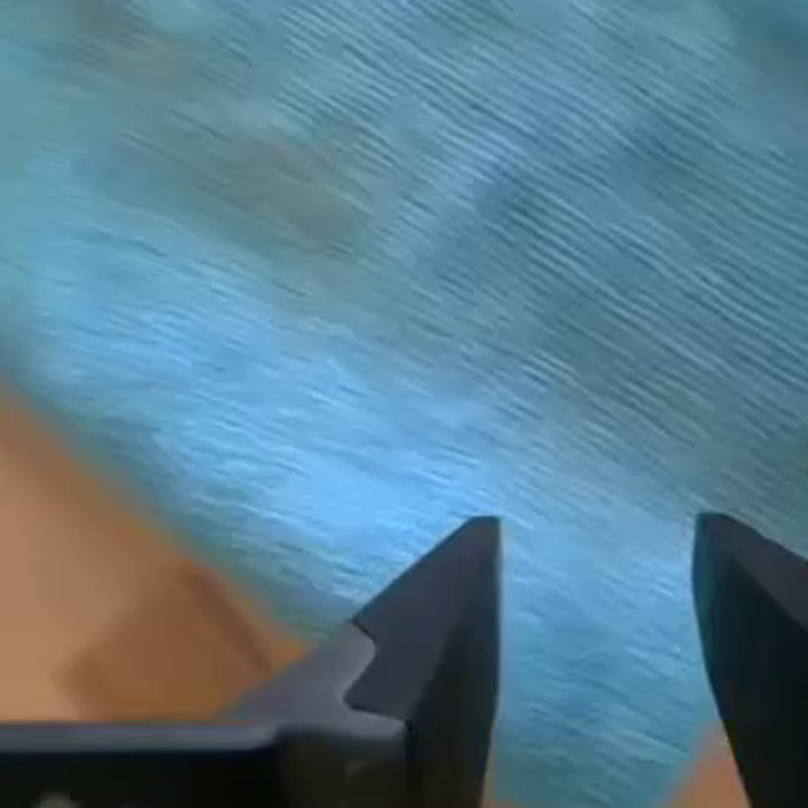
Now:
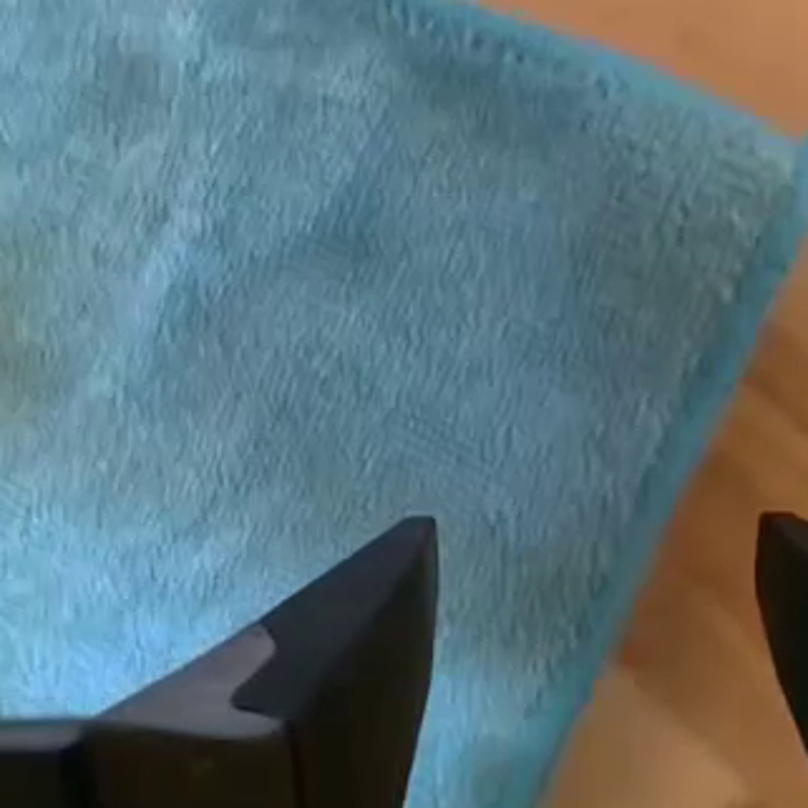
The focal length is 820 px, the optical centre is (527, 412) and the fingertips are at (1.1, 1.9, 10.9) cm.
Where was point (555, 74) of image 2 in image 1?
out of view
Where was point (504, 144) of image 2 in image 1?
out of view
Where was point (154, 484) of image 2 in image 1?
[433, 341]
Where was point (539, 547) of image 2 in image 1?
[797, 426]
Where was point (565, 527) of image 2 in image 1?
out of view
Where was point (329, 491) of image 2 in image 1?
[600, 366]
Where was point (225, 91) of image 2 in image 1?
[569, 24]
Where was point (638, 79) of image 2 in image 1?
out of view
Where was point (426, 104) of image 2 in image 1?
[756, 54]
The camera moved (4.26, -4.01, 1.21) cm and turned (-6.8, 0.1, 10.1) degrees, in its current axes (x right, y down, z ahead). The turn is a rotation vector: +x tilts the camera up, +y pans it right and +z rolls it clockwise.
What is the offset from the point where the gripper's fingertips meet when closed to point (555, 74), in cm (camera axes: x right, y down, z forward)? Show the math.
In image 1: out of view, so can't triangulate
Depth by eye ≈ 12.2 cm
Right of the camera = (x − centre x) × depth ÷ focal length = (555 − 527) × 12.2 ÷ 820 = 0.4 cm
Down from the camera = (y − centre y) × depth ÷ focal length = (74 − 412) × 12.2 ÷ 820 = -5.0 cm
From the fingertips = (right, down, depth) − fingertips = (0.4, -5.0, 12.2) − (1.1, 1.9, 10.9) = (-0.7, -6.9, 1.3) cm
Would closing now pinch that exact spot? no
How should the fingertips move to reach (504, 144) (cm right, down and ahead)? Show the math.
In image 1: out of view, so can't triangulate
Depth by eye ≈ 12.4 cm
Right of the camera = (x − centre x) × depth ÷ focal length = (504 − 527) × 12.4 ÷ 820 = -0.3 cm
Down from the camera = (y − centre y) × depth ÷ focal length = (144 − 412) × 12.4 ÷ 820 = -4.1 cm
From the fingertips = (right, down, depth) − fingertips = (-0.3, -4.1, 12.4) − (1.1, 1.9, 10.9) = (-1.4, -6.0, 1.5) cm
Would closing now pinch that exact spot? no
